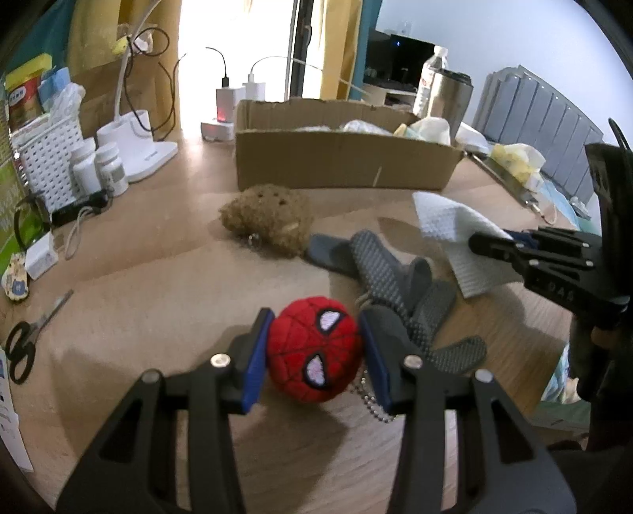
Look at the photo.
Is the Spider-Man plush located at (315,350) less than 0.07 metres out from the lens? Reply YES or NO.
NO.
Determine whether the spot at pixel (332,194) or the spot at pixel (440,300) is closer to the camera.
spot at pixel (440,300)
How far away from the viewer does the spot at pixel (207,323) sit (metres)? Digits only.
0.136
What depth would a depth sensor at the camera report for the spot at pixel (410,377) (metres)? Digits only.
0.070
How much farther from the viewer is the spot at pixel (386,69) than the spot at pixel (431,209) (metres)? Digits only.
1.199
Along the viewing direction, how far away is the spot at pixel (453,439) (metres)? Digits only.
0.096
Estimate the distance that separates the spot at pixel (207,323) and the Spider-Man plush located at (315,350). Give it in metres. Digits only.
0.078
